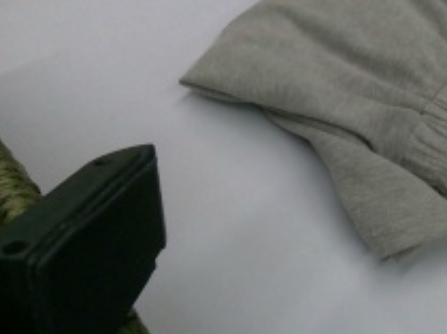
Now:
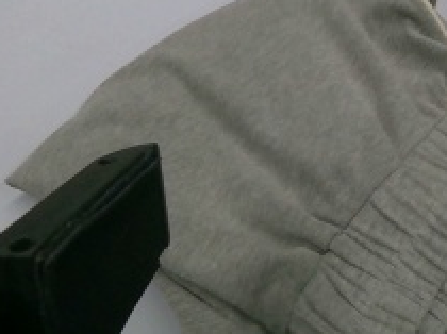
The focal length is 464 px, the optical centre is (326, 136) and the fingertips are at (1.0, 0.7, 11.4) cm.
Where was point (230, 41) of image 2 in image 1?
out of view
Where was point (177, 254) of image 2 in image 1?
[325, 108]
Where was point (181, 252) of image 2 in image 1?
[328, 107]
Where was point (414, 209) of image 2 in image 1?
out of view
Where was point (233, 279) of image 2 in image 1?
[366, 121]
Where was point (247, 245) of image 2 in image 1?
[371, 104]
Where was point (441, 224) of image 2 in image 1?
out of view
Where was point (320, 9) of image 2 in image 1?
out of view
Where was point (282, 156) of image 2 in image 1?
[378, 60]
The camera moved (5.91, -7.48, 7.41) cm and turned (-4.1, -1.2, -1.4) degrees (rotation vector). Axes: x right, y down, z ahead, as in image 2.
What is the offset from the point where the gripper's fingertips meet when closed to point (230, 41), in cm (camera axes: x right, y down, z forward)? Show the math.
Match in image 1: out of view, so can't triangulate
Depth by eye ≈ 24.9 cm
Right of the camera = (x - centre x) × depth / focal length = (230 - 326) × 24.9 / 464 = -5.2 cm
Down from the camera = (y - centre y) × depth / focal length = (41 - 136) × 24.9 / 464 = -5.1 cm
Offset = (right, down, depth) - fingertips = (-5.2, -5.1, 24.9) - (1.0, 0.7, 11.4) = (-6.2, -5.8, 13.5) cm
Would the fingertips close on that exact spot? no
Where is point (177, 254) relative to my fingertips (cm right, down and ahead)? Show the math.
Match in image 1: (325, 108)
Lens distortion: small
Without the rotation = (325, 108) rotated by (4.1, 1.2, 1.4) degrees = (336, 75)
Disparity in y = 75 - 254 = -179 px
Pixels from centre = 75 - 136 = -61 px
Depth = (focal length × move down - pixels from centre × move ahead) / disparity = (464 × (-7.48) - (-61) × 7.41) / (-179) = (-3470.72 - (-452.01)) / (-179) = -3018.71 / (-179) = 16.9 cm
Right of the camera = (x - centre x) × depth / focal length = (177 - 326) × 16.9 / 464 = -5.4 cm
Down from the camera = (y - centre y) × depth / focal length = (254 - 136) × 16.9 / 464 = 4.3 cm
Offset = (right, down, depth) - fingertips = (-5.4, 4.3, 16.9) - (1.0, 0.7, 11.4) = (-6.4, 3.6, 5.5) cm
Would the fingertips close on that exact spot? no
